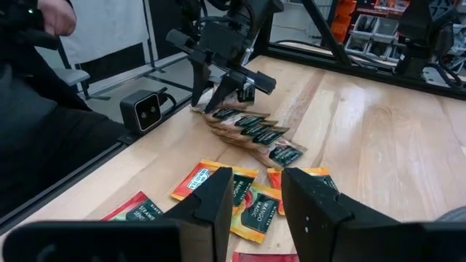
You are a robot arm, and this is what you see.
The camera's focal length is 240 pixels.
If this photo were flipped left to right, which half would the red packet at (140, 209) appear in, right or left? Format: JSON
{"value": "right"}
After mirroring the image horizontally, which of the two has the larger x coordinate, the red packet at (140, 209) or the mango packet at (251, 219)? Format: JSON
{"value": "the red packet"}
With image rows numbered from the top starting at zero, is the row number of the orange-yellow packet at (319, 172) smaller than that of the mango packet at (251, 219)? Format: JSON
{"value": "yes"}
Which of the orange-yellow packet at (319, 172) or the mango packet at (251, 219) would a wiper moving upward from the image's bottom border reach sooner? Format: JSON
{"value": "the mango packet"}
